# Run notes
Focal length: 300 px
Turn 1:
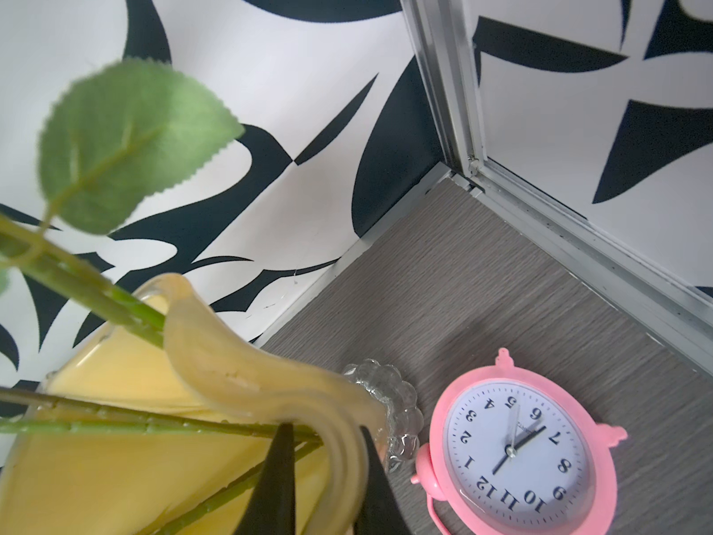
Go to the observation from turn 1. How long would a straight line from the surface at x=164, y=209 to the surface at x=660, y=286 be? 43 centimeters.
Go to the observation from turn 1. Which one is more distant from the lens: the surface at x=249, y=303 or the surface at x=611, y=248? The surface at x=249, y=303.
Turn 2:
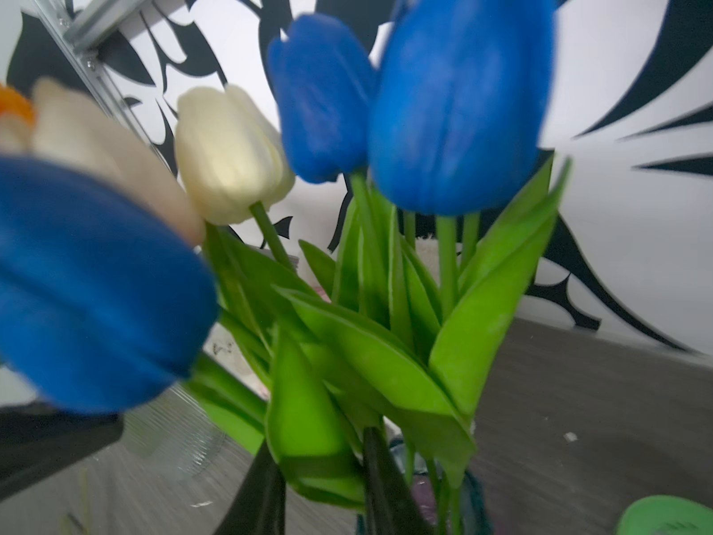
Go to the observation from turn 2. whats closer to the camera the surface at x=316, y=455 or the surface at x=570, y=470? The surface at x=316, y=455.
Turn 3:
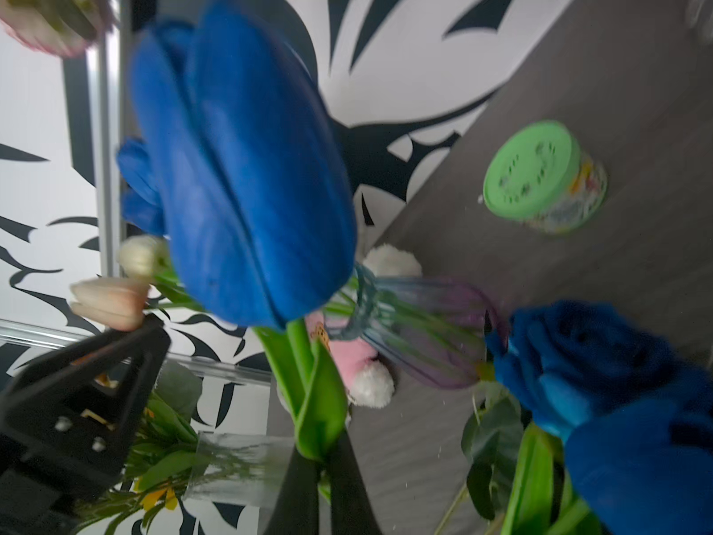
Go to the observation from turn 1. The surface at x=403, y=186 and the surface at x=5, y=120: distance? 34 centimeters.
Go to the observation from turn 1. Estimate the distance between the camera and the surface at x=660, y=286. 27 centimeters.
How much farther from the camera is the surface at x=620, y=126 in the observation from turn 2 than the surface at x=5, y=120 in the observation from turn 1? 7 centimeters.
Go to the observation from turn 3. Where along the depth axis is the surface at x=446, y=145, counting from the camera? 43 centimeters.
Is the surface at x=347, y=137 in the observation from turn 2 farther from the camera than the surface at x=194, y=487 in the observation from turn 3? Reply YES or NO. NO.
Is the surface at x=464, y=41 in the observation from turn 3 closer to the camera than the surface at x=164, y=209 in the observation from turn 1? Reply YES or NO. NO.
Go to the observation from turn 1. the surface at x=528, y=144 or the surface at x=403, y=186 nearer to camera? The surface at x=528, y=144.
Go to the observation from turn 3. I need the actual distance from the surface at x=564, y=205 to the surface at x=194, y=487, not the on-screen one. 44 centimeters.
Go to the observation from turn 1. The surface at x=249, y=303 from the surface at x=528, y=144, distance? 34 centimeters.
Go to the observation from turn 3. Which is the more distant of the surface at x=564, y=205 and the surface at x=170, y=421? The surface at x=170, y=421.
